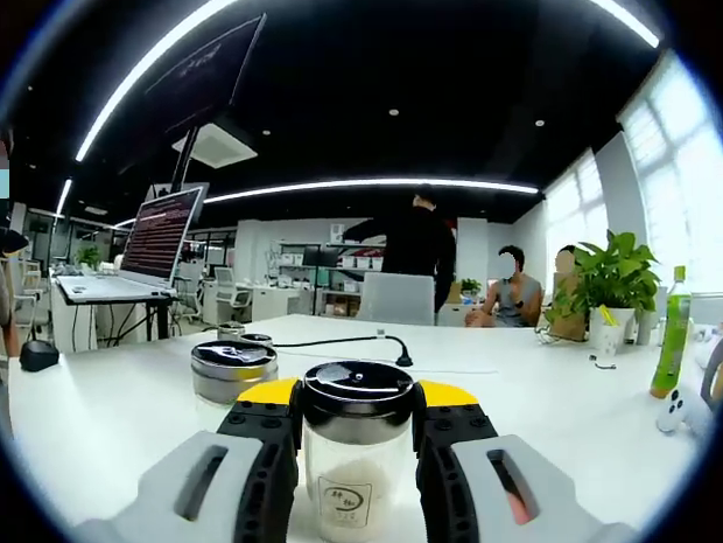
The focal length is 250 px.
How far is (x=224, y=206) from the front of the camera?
499.5 cm

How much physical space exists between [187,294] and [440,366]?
2632 mm

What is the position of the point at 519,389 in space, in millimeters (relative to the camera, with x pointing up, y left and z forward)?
(-204, -274, 326)

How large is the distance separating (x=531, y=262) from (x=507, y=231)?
46.69 inches

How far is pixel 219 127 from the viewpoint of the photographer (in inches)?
84.68

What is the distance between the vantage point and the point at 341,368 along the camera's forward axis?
0.122 m

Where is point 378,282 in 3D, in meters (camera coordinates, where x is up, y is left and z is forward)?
(-0.067, -0.108, 1.569)

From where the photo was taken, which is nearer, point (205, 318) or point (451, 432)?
point (451, 432)

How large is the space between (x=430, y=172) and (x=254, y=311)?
343.6 cm

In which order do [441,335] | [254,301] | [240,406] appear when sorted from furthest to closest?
[254,301] > [441,335] > [240,406]

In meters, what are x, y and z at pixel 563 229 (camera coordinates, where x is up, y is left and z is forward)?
(0.626, -3.026, 2.715)

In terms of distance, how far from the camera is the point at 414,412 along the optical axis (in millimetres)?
91

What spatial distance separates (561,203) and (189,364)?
4.325 metres

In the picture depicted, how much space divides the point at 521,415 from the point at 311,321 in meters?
0.876

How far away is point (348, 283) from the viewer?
18.265ft

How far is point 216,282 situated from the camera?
3.479 m

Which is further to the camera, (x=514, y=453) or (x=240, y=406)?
(x=240, y=406)

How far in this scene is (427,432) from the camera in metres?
0.062

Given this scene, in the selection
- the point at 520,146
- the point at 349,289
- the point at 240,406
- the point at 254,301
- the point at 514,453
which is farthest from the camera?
the point at 349,289

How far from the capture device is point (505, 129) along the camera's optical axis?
2.186m

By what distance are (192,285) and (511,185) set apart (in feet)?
14.824

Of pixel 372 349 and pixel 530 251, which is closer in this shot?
pixel 372 349

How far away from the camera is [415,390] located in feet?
0.325
